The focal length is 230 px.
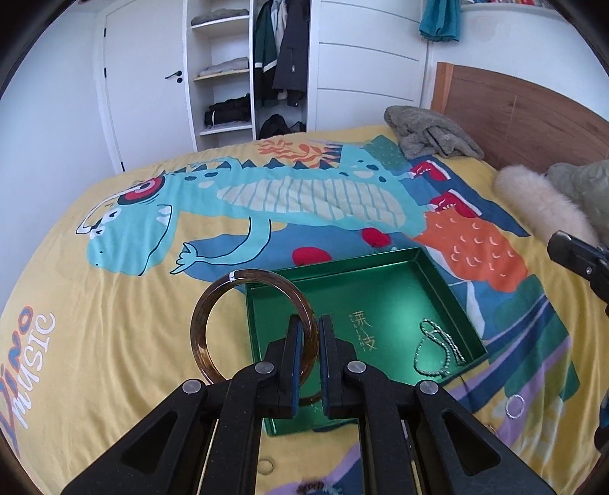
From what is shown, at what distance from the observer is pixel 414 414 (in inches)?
2.41

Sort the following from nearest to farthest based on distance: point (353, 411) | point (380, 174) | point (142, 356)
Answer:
point (353, 411) → point (142, 356) → point (380, 174)

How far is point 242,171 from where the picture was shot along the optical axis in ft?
2.140

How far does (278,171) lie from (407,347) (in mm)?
562

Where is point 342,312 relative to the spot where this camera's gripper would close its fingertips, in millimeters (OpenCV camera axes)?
(47, 40, 197)

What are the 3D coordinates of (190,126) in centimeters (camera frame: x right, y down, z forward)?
(-72.3, -80.6, 112.2)

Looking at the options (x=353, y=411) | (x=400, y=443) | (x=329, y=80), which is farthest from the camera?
(x=329, y=80)

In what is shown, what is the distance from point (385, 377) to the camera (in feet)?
0.241

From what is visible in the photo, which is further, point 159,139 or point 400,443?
point 159,139

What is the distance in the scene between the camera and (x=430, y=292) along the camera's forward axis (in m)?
0.352

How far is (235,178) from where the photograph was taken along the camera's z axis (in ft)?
2.036

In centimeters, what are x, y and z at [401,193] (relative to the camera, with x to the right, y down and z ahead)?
(24.3, -17.5, 57.4)

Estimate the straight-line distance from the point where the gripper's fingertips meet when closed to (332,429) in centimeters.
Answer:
17.8

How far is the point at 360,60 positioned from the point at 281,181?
1066mm

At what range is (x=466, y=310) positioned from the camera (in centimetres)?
31.1

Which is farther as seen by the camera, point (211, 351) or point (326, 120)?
point (326, 120)

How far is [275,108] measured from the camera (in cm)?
137.6

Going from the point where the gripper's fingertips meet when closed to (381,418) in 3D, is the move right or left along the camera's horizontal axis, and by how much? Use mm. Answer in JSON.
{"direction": "right", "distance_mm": 21}

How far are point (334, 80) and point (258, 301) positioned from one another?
4.325 feet

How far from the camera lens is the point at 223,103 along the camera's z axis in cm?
120.6

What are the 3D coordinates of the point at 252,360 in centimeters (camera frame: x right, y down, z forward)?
(-7.3, 12.7, 27.1)

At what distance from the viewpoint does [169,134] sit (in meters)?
1.548

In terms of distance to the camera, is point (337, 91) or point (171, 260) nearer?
point (171, 260)

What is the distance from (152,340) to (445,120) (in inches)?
37.87

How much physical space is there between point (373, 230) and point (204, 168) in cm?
59.5

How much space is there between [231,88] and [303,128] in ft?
2.219

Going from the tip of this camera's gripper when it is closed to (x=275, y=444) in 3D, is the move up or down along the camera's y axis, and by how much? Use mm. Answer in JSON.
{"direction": "down", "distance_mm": 170}
